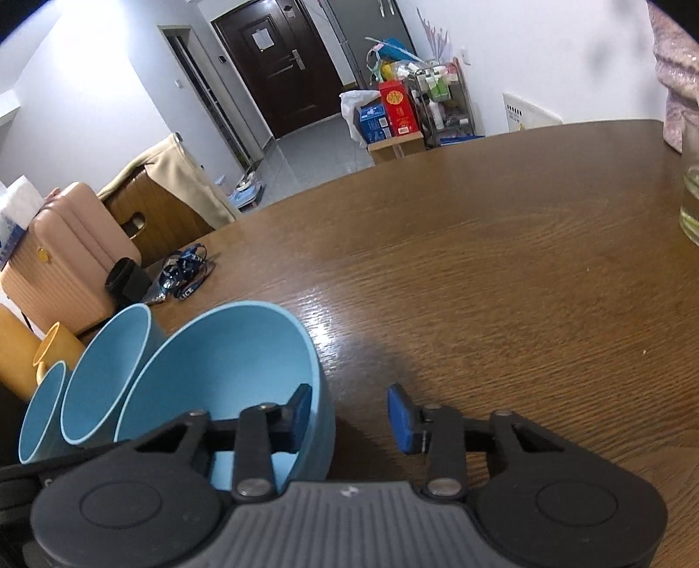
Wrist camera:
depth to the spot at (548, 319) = 187 millimeters
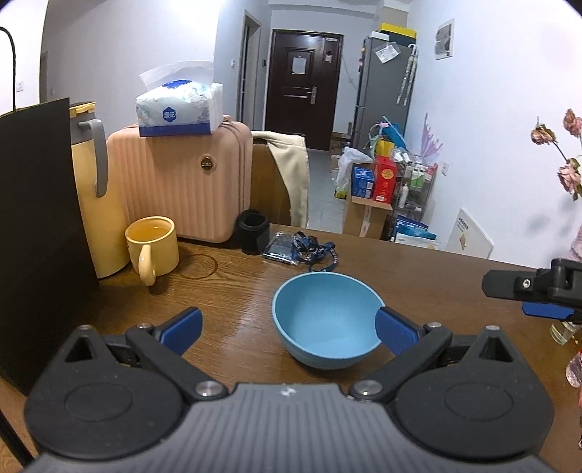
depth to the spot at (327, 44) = 3697 millimeters
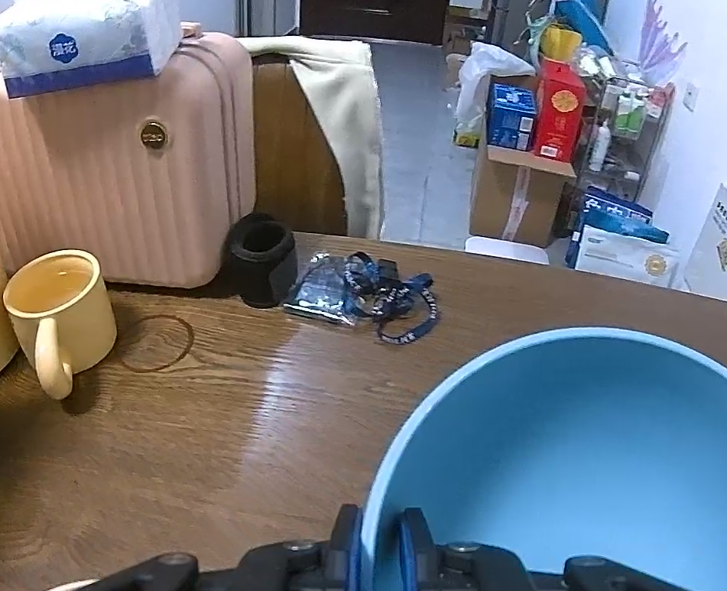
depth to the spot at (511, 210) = 2039 millimeters
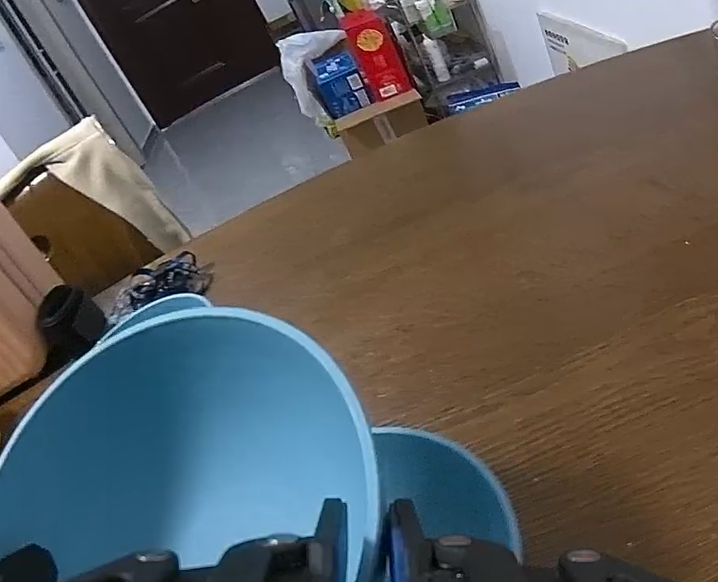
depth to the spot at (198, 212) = 3025 millimeters
